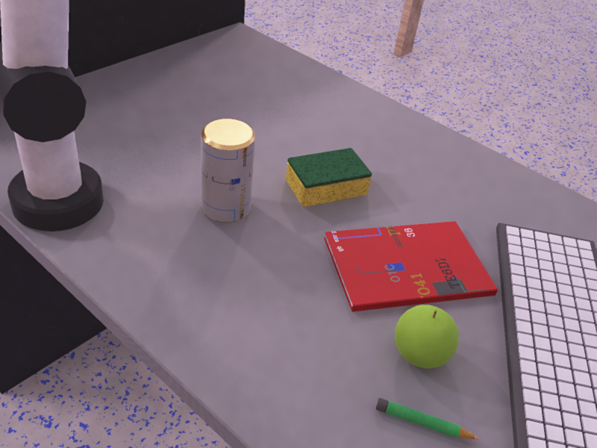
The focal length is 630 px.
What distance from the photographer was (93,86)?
1047mm

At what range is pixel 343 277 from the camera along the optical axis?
75.4cm

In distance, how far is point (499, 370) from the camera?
68.6 centimetres

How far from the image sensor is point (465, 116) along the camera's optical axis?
2.409m

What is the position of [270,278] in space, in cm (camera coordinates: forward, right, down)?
(75.6, -3.4, 6.5)

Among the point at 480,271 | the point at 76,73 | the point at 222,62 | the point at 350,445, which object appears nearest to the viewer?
the point at 350,445

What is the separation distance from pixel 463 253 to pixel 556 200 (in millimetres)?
226

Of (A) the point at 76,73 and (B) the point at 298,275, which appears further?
(A) the point at 76,73

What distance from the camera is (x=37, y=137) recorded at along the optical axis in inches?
27.30

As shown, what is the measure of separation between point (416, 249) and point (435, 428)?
254 mm

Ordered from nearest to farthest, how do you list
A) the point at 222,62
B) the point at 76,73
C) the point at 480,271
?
the point at 480,271, the point at 76,73, the point at 222,62

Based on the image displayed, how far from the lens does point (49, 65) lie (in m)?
0.665

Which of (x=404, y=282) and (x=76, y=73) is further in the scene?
(x=76, y=73)

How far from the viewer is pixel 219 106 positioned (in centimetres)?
104.0

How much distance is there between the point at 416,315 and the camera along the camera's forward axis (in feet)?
2.151

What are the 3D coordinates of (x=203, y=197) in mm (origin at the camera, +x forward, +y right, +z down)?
(812, -123, -34)

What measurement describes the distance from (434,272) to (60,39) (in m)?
0.503

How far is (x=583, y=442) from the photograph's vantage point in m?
0.609

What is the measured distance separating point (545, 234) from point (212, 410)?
1.656 feet

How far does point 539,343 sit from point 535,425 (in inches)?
4.31

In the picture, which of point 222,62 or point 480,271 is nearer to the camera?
point 480,271

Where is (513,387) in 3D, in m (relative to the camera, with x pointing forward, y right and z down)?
(0.656, 0.225, 0.171)

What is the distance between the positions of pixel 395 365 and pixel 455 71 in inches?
88.30
